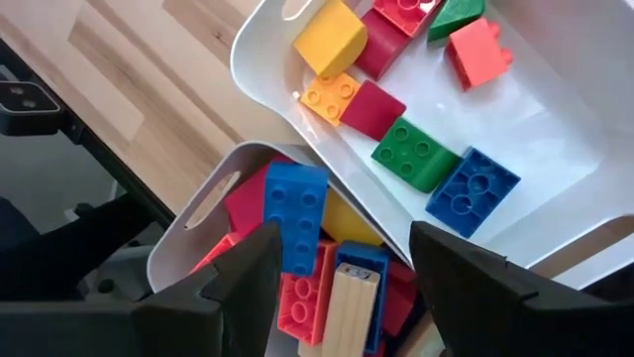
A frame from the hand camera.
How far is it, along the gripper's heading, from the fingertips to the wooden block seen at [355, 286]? 5.9 centimetres
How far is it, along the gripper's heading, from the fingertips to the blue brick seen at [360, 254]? 7.5 centimetres
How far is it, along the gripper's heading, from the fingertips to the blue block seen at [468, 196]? 8.8 centimetres
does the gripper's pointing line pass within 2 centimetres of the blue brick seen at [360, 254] nope
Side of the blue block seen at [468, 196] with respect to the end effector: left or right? right
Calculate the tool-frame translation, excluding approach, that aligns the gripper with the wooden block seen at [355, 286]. 0.8 centimetres right, 6.8 centimetres down
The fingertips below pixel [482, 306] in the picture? nope
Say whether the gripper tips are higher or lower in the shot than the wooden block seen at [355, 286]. higher
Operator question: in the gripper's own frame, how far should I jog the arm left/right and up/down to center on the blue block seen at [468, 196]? 7.9 centimetres right, 2.3 centimetres down
